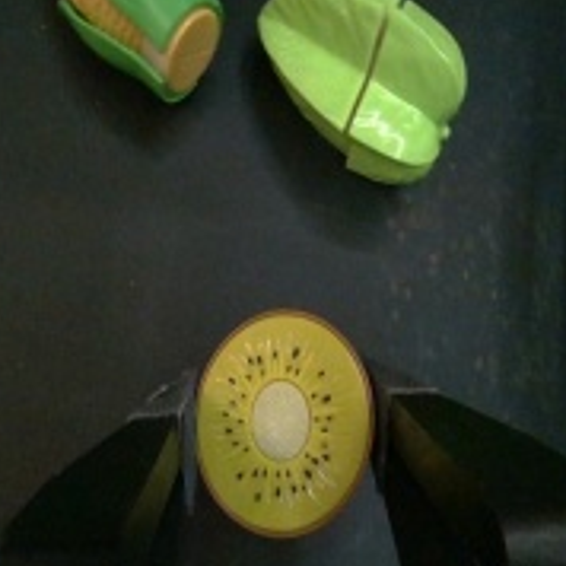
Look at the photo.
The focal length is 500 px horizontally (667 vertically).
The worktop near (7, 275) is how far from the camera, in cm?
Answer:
16.1
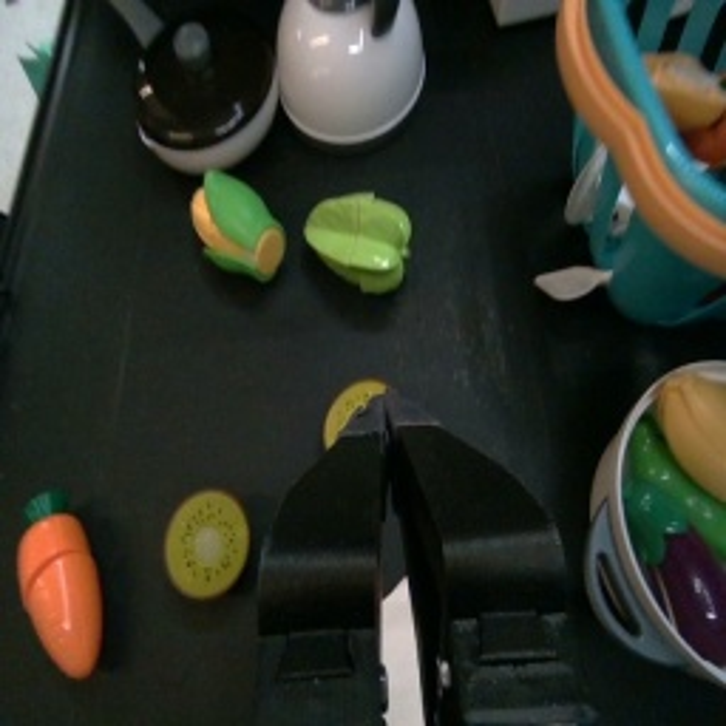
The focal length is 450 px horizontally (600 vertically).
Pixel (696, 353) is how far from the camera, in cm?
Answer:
31.0
